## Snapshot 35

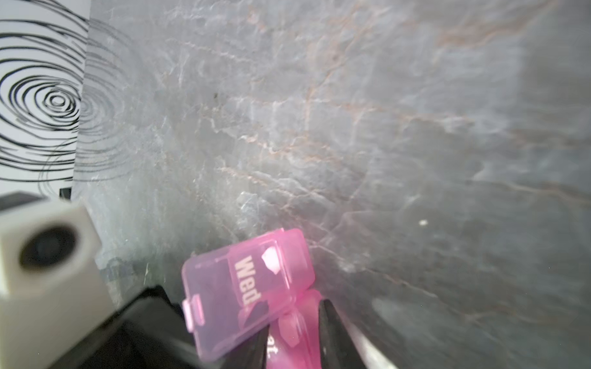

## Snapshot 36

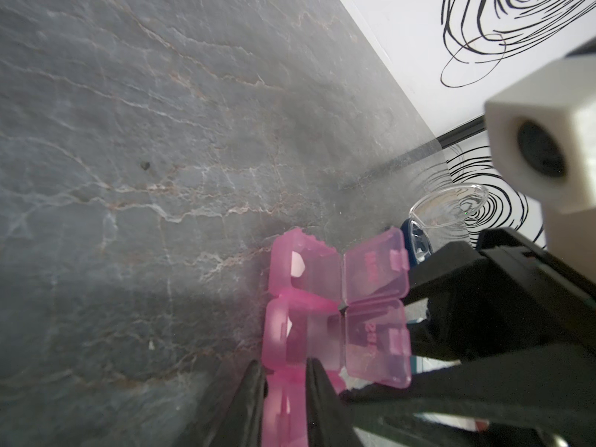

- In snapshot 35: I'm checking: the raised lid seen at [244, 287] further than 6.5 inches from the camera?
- No
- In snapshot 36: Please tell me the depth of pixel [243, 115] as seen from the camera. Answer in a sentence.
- It's about 5.8 inches away.
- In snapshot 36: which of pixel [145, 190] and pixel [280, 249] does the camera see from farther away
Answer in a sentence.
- Pixel [280, 249] is deeper.
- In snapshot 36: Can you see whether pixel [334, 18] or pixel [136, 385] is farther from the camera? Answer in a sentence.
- It would be pixel [334, 18].
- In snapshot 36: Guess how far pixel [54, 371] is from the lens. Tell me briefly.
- Maybe 2.4 inches.
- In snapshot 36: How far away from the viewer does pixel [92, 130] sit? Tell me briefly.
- Roughly 3.3 inches.
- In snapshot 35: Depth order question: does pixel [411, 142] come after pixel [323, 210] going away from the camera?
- No
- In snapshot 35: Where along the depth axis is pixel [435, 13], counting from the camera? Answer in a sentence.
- That's 3.1 inches.
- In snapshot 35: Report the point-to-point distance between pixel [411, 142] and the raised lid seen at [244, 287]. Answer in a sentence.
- The distance is about 3.1 inches.
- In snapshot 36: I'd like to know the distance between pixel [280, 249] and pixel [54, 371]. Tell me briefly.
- Around 3.5 inches.
